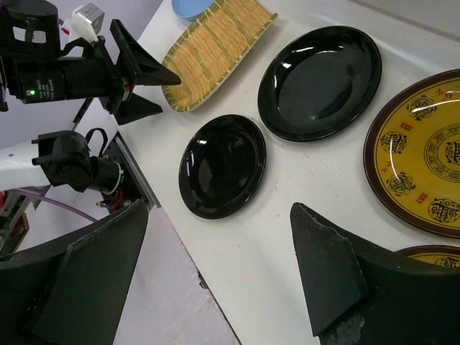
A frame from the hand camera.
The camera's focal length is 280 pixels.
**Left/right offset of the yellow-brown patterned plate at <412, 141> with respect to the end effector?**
181 millimeters to the right.

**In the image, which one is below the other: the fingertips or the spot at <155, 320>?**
The spot at <155, 320>.

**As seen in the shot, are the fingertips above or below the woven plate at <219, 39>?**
Below.

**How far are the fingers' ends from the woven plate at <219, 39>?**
403 millimeters.

